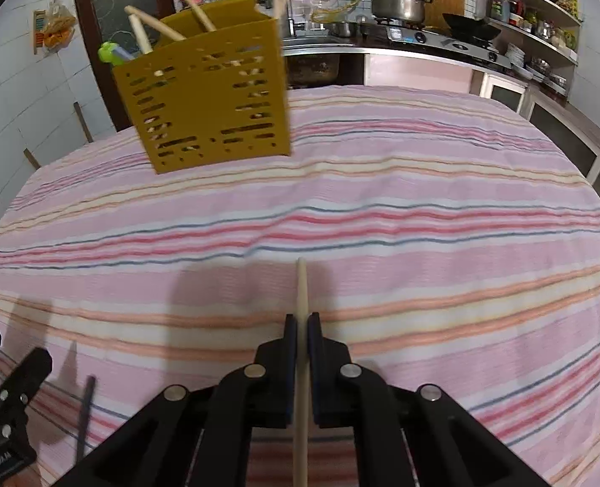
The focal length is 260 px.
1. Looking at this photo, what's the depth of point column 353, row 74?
84.5 centimetres.
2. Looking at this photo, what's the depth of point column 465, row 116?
27.6 centimetres.
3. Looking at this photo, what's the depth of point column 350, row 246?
15.8 centimetres.
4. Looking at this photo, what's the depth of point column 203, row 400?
6.6 centimetres.
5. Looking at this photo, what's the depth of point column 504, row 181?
19.1 centimetres.
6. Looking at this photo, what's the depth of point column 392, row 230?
16.3 centimetres.
